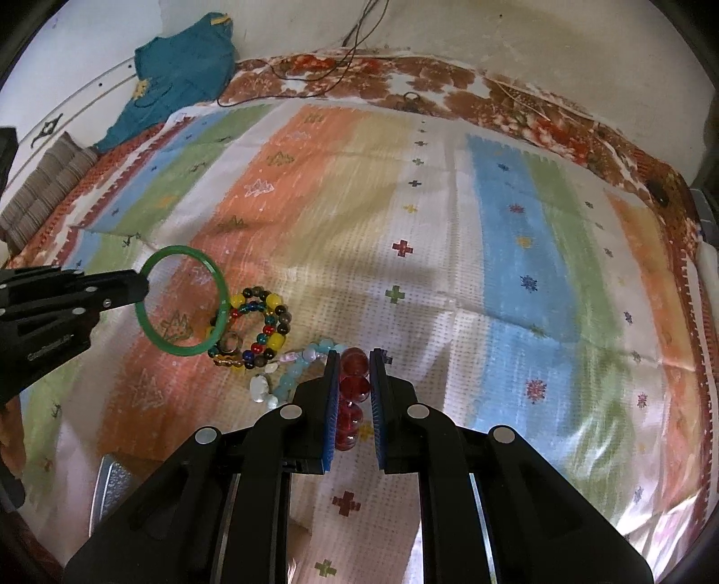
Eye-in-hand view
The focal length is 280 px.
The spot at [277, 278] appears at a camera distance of 24.7 centimeters.
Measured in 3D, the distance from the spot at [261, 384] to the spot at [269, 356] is 2.4 centimeters.
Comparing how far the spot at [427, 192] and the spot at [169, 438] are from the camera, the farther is the spot at [427, 192].
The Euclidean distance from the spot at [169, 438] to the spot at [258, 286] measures 16.1 centimeters.
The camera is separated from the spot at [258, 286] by 24.3 centimeters.
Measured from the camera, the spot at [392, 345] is 21.4 centimeters away.
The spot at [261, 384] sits 19.4 centimeters from the camera.
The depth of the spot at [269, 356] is 20.7 centimeters.
